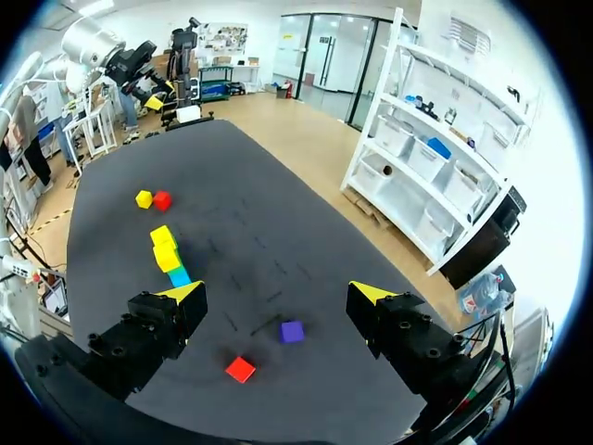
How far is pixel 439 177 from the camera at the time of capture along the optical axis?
115.2 centimetres

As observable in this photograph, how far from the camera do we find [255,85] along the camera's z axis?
335.7 centimetres

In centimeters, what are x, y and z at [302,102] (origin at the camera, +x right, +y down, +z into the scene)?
(38.4, -234.1, 355.1)

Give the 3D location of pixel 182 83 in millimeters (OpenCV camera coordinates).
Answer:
(-1012, -1327, 1443)

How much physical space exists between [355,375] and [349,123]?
3.54 meters

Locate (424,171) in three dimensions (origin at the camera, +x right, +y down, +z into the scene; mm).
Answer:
(961, -307, 1061)

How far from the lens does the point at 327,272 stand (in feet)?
1.19

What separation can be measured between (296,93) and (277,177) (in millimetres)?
3766

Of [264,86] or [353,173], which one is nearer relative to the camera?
[353,173]

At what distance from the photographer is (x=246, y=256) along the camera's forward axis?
361 millimetres

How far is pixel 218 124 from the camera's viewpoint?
740 millimetres

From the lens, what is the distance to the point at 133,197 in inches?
16.08

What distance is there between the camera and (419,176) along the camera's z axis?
109.5 centimetres

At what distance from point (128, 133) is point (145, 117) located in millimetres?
691

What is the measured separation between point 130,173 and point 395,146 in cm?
151.3

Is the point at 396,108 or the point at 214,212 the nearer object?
the point at 214,212

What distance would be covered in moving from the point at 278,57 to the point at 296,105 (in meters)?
1.30

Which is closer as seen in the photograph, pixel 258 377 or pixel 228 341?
pixel 258 377

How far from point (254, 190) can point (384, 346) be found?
458 millimetres

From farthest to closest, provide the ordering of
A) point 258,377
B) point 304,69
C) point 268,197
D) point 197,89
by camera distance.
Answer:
point 304,69, point 197,89, point 268,197, point 258,377

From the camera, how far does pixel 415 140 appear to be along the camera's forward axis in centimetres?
103.6

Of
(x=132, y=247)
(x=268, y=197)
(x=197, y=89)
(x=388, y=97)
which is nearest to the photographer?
(x=132, y=247)

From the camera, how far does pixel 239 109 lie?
9.061 ft
